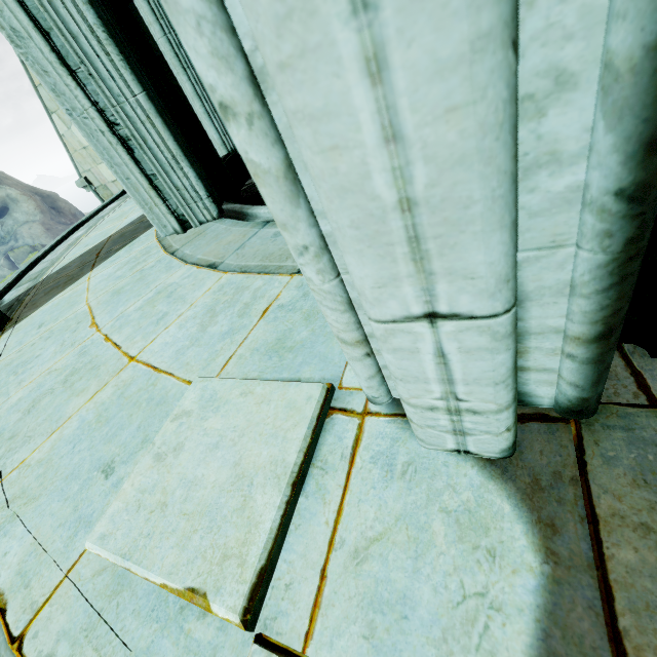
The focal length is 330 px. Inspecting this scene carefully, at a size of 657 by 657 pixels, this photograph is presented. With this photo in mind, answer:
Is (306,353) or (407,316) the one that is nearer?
(407,316)

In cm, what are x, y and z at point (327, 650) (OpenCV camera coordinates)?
(0, 81, 82)

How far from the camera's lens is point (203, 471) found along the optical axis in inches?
49.6

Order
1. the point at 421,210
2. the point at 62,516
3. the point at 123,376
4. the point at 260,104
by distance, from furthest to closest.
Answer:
the point at 123,376, the point at 62,516, the point at 260,104, the point at 421,210

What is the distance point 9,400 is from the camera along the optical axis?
2.47 metres

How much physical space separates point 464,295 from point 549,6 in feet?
1.31

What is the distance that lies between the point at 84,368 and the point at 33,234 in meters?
44.5

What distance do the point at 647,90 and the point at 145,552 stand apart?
1645 mm

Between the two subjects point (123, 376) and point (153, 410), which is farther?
point (123, 376)

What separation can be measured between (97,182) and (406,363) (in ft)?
35.0

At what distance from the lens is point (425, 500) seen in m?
0.98

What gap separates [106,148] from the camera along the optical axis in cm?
337

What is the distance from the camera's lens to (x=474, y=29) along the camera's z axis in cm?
34

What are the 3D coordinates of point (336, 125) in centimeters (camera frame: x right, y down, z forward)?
(1, -27, 44)

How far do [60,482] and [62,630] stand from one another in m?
0.72

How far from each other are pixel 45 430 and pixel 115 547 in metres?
1.28

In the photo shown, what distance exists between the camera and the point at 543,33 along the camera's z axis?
453 mm

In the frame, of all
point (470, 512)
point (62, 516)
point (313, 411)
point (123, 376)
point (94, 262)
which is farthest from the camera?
point (94, 262)

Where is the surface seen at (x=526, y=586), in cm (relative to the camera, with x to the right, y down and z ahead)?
(47, 61, 77)

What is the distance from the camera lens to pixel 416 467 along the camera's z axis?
1.05m

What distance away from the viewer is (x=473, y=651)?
733mm

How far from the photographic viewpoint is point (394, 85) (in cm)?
39

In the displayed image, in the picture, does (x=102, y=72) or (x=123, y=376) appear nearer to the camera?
(x=123, y=376)
